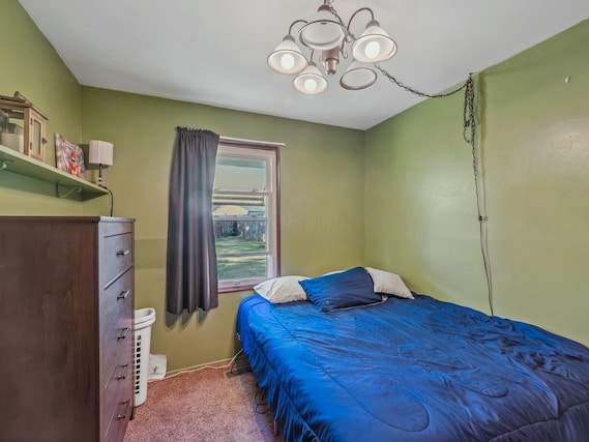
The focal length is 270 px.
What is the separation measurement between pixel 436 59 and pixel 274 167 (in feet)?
5.54

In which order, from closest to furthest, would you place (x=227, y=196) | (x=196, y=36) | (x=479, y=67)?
1. (x=196, y=36)
2. (x=479, y=67)
3. (x=227, y=196)

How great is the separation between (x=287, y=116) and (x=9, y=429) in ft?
9.29

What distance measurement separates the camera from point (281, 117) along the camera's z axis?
2897mm

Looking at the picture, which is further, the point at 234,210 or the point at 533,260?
the point at 234,210

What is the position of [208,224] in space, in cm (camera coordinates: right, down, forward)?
(-80, 3, 250)

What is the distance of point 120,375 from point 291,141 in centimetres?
243

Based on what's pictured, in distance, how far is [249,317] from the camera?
2246 millimetres

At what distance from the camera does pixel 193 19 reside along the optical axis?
1.52 metres

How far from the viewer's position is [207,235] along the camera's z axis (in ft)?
8.16

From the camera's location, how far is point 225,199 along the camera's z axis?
2788mm

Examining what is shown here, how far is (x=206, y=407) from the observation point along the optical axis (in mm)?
1997

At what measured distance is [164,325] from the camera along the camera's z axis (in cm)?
243

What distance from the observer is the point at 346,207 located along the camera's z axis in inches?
127

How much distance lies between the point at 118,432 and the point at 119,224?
111cm

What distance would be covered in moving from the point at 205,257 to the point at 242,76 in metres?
1.56

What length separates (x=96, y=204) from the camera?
226 cm

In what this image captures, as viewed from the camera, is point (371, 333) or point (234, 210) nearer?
point (371, 333)

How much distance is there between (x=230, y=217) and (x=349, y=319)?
1.54 meters

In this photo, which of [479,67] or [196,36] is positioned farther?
[479,67]

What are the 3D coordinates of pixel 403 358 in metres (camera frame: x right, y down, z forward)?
(0.59, 0.75, 1.44)

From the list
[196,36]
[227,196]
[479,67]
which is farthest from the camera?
[227,196]

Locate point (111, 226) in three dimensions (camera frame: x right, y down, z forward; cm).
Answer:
(-85, 2, 126)
